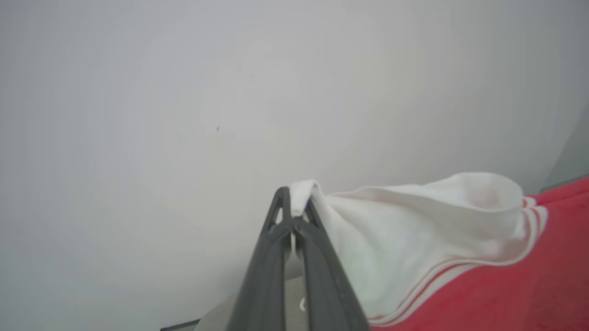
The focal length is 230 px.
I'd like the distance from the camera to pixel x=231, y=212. 0.481 m.
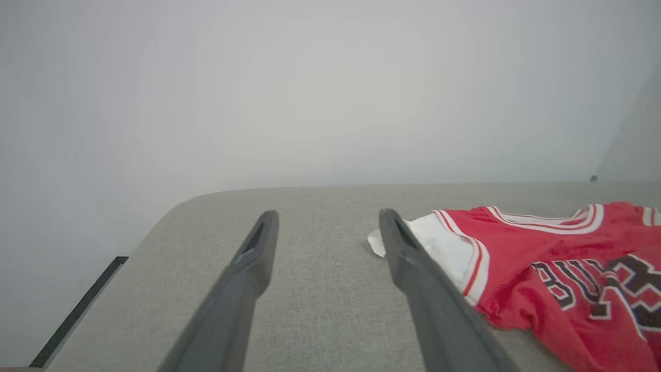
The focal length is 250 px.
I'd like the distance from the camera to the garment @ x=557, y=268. 0.253 m.
